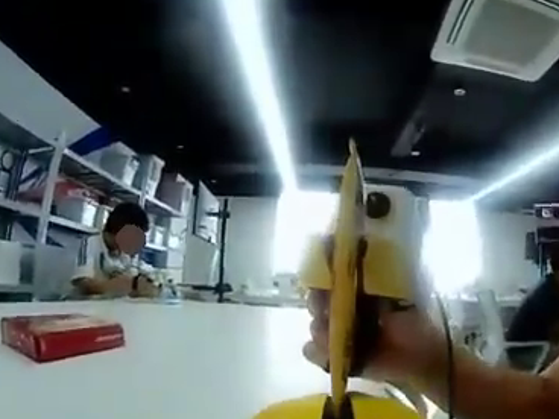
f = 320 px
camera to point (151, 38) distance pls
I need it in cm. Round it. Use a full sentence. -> The z-distance from the camera to point (151, 38) is 243 cm.
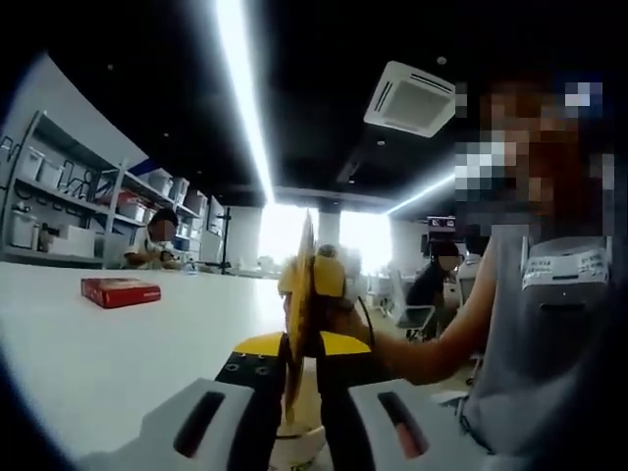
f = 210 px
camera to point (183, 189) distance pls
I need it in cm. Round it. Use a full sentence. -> The z-distance from the camera to point (183, 189) is 337 cm.
